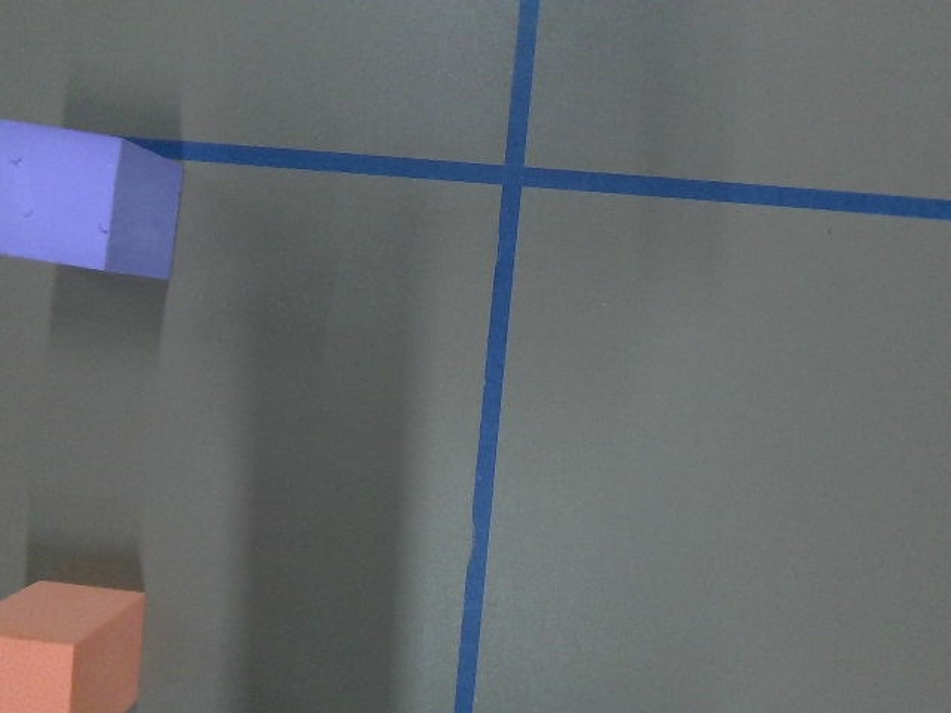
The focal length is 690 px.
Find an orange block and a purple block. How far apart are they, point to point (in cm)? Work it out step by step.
Orange block: at (69, 646), depth ~ 31.2 cm
Purple block: at (80, 196), depth ~ 30.7 cm
Offset across the image ~ 20.4 cm
Depth offset = 31.2 - 30.7 = 0.5 cm
Distance = sqrt(offset across the image**2 + depth offset**2) = sqrt(20.4**2 + 0.5**2) = 20.4 cm
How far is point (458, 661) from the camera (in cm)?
36.8
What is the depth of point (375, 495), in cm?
36.7
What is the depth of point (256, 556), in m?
0.370
